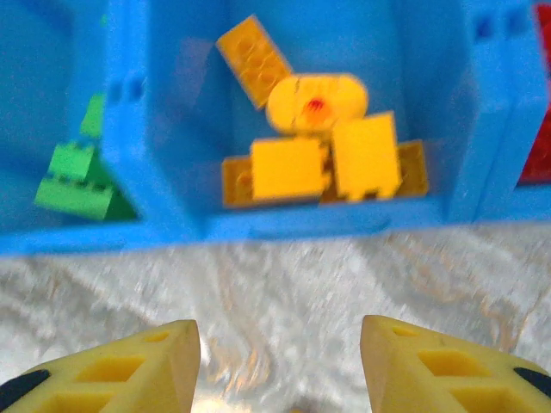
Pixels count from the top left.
Question: Measure the yellow rounded brick near (308,103) for me, longest side. Reply in plain English.
Answer: It's about 6.2 cm long.

Question: What's the grasp width for the yellow rounded brick near (308,103)? Reply in plain English.
Answer: That'd be about 3.8 cm.

Question: I'd like to know the distance between the green brick near (79,163) and the green lego near (92,122). Reply in plain English.
Answer: 3.9 cm or so.

